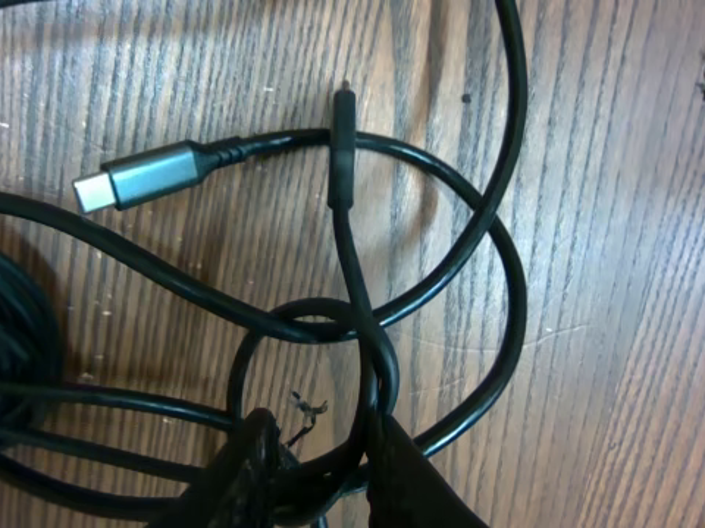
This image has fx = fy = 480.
> Point (187, 147) and point (610, 276): which is further from the camera?
point (610, 276)
> Tell me how far into the scene point (356, 129) sits, measured from the camera.
0.137 meters
> Of point (247, 506) and point (674, 69), which lies nearer to the camera?
point (247, 506)
> Give me the direct distance from point (610, 276) to point (247, 506).
0.157 meters
> dist point (187, 147) to point (356, 129)?
0.048 meters
> Tell me: point (450, 346) or point (109, 46), which is nearer the camera?
point (109, 46)
> distance point (450, 346) and point (674, 69)
0.120 meters
